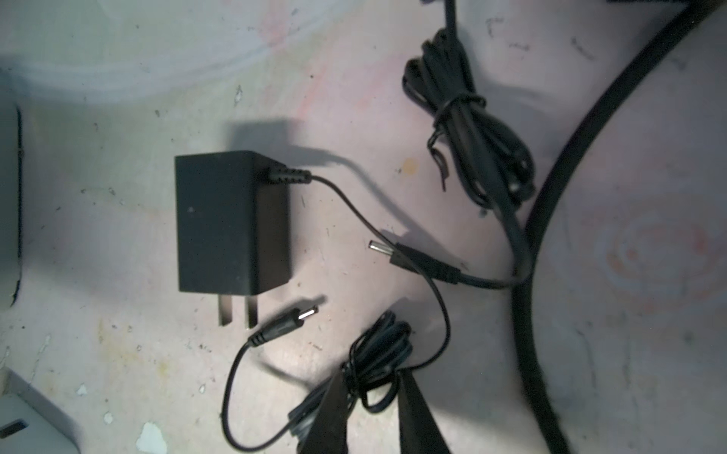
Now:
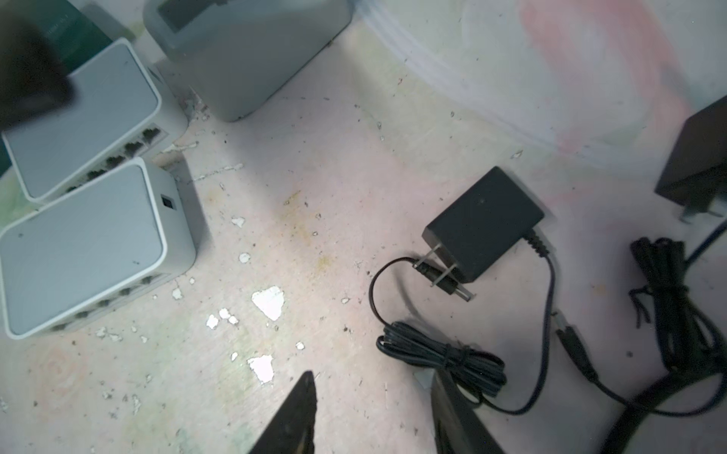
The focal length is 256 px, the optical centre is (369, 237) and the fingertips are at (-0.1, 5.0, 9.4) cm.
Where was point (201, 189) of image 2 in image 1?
[39, 386]
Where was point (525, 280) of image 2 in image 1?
[332, 226]
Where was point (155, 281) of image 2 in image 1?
out of view
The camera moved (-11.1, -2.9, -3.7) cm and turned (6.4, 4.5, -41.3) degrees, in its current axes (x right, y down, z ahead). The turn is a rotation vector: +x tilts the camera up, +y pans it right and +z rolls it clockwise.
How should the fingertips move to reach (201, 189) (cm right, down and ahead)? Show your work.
Match in image 1: (39, 386)
Lens distortion: small
With the camera's turn undone = (39, 386) rotated by (-6.4, -4.5, 41.3) degrees = (-58, 136)
Disparity in x = -58 − 201 = -259 px
Pixels from centre = -58 − 369 = -427 px
Depth = (focal length × move right − pixels from centre × move ahead) / disparity = (256 × (-11.1) − (-427) × (-3.7)) / (-259) = (-2841.6 − 1579.9) / (-259) = -4421.5 / (-259) = 17.1 cm
Right of the camera ≈ -11.3 cm
Down from the camera ≈ -3.0 cm
From the fingertips = (right, down, depth) − fingertips = (-11.3, -3.0, 17.1) − (-0.1, 5.0, 9.4) = (-11.2, -8.0, 7.7) cm
Is that point where the fingertips would close? no
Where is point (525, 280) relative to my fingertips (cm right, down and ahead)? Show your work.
Match in image 1: (332, 226)
Lens distortion: small
With the camera's turn undone = (332, 226) rotated by (-6.4, -4.5, 41.3) degrees = (320, 223)
Disparity in x = 320 − 525 = -205 px
Pixels from centre = 320 − 369 = -49 px
Depth = (focal length × move right − pixels from centre × move ahead) / disparity = (256 × (-11.1) − (-49) × (-3.7)) / (-205) = (-2841.6 − 181.3) / (-205) = -3022.9 / (-205) = 14.7 cm
Right of the camera ≈ 9.0 cm
Down from the camera ≈ 2.3 cm
From the fingertips = (right, down, depth) − fingertips = (9.0, 2.3, 14.7) − (-0.1, 5.0, 9.4) = (9.1, -2.7, 5.3) cm
Is that point where the fingertips would close? no
